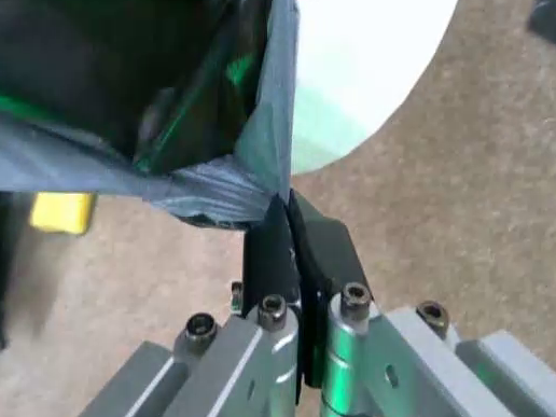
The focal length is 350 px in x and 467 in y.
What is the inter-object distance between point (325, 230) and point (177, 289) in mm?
315

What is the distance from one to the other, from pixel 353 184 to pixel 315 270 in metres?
0.24

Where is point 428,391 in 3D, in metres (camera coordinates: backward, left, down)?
(-0.067, -0.028, 0.026)

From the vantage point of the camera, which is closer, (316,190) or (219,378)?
(219,378)

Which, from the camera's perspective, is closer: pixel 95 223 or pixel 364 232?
pixel 364 232

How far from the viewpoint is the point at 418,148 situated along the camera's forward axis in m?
0.32

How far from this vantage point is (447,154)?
1.020 feet

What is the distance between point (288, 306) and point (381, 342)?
0.02 m

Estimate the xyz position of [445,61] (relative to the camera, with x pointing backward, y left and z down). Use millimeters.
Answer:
(-334, -153, -101)

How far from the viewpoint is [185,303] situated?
0.39 metres

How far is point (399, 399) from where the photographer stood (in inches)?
3.02

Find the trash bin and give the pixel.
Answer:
(367, 47)

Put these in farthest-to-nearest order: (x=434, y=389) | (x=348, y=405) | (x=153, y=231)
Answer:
(x=153, y=231) > (x=348, y=405) > (x=434, y=389)

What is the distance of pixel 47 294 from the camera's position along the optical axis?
0.51 metres

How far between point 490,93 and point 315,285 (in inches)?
11.23

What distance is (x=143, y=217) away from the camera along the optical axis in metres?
0.46

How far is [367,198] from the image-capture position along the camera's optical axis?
1.078ft

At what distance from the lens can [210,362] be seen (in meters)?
0.07
